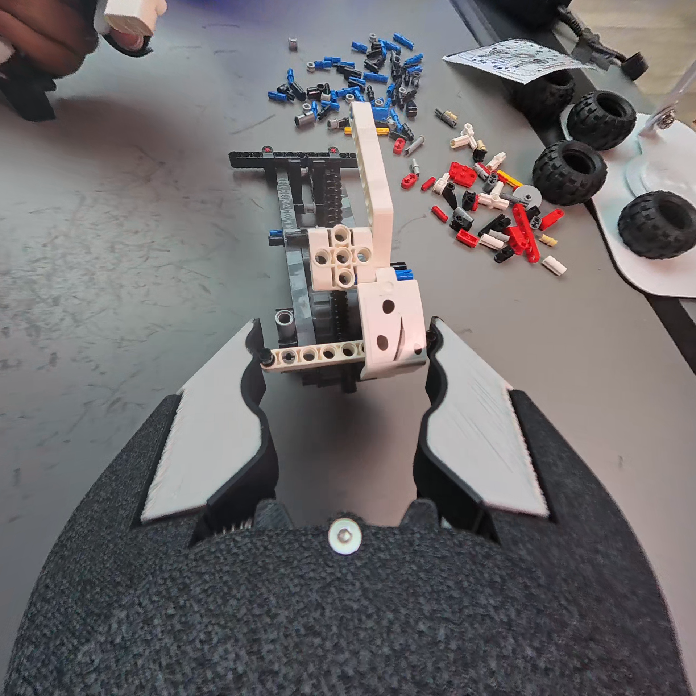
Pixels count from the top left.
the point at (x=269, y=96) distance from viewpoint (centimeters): 24.9
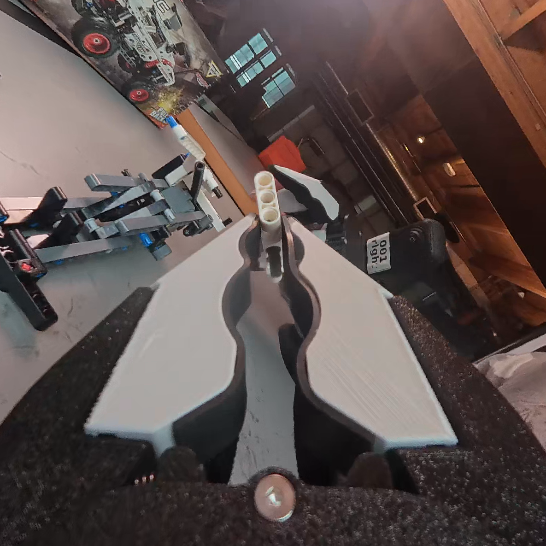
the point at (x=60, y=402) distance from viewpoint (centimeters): 6.9
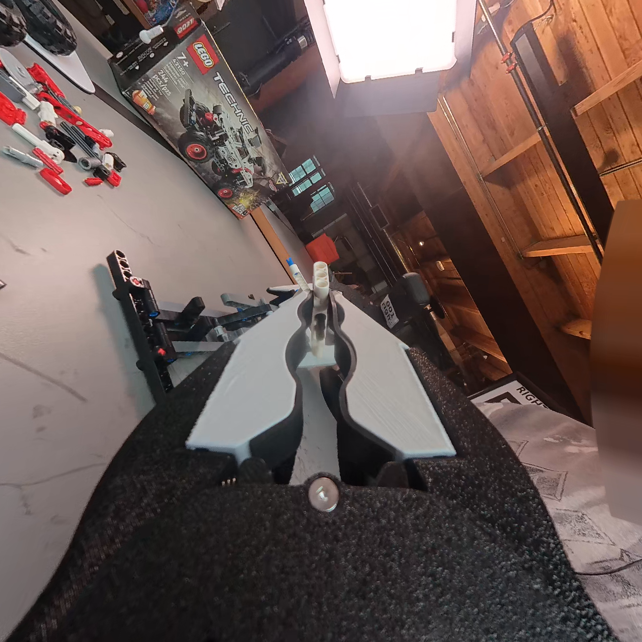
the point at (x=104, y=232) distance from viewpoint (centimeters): 18.6
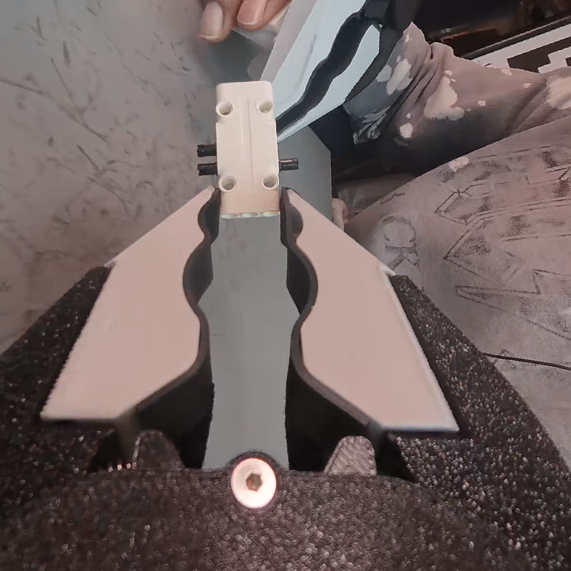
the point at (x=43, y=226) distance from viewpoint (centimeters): 11.5
